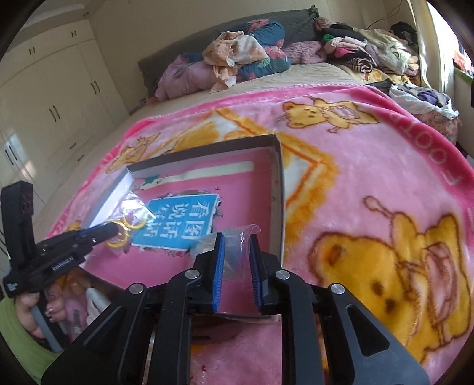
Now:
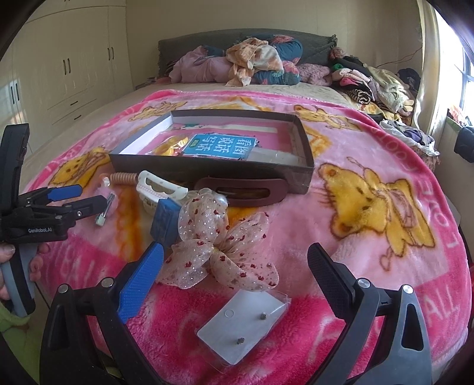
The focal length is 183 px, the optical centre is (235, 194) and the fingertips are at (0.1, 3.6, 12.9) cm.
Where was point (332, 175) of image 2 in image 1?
[333, 261]
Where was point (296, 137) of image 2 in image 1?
[278, 176]
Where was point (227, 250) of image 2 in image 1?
out of view
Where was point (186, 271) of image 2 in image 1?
out of view
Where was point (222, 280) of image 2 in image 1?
out of view
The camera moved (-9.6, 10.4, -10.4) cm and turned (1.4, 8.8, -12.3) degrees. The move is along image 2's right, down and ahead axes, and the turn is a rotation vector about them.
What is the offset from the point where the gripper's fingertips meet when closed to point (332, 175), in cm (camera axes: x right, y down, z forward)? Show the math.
In image 1: (333, 261)
Lens distortion: too large to triangulate
Depth by eye ≈ 24.3 cm
Right of the camera ≈ 14.4 cm
Down from the camera ≈ -2.8 cm
Offset = (right, down, depth) - fingertips = (14.4, -2.8, 24.3) - (0.1, 3.6, 12.9) = (14.3, -6.4, 11.4) cm
Would closing now pinch that exact spot? no
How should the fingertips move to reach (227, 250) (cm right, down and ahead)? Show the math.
In image 1: out of view, so can't triangulate
Depth by eye ≈ 15.0 cm
Right of the camera ≈ -0.7 cm
Down from the camera ≈ 4.8 cm
Offset = (right, down, depth) - fingertips = (-0.7, 4.8, 15.0) - (0.1, 3.6, 12.9) = (-0.8, 1.2, 2.1) cm
Would closing now pinch that exact spot? no
